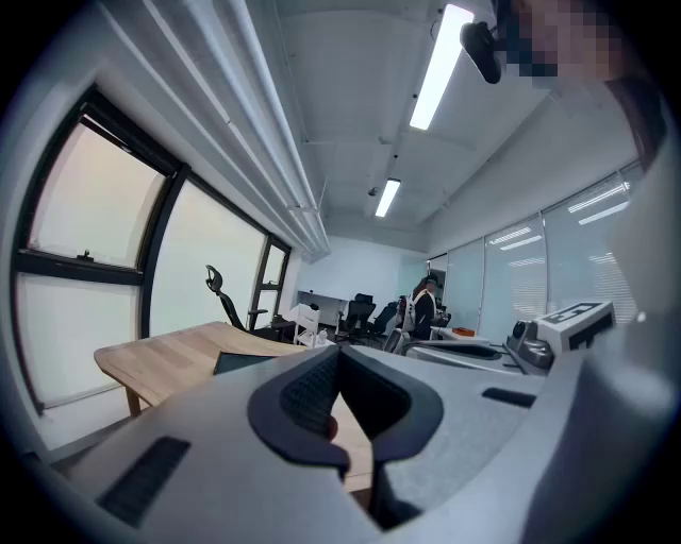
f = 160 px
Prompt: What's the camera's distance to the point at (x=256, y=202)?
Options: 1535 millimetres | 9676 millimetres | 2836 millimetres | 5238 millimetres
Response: 1535 millimetres

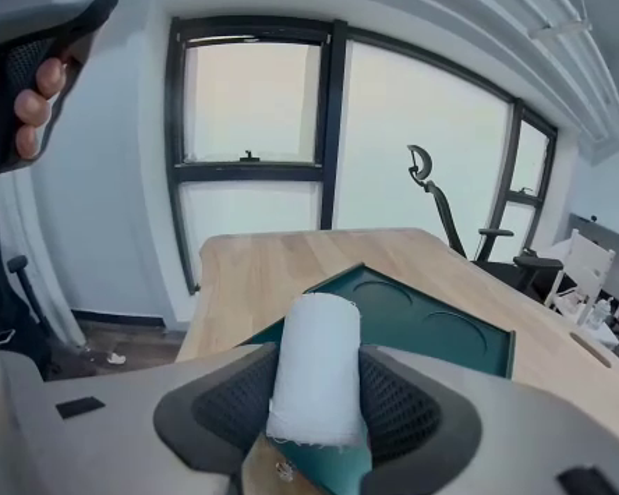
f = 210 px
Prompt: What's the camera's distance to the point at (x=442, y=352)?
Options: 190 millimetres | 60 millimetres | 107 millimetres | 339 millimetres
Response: 190 millimetres

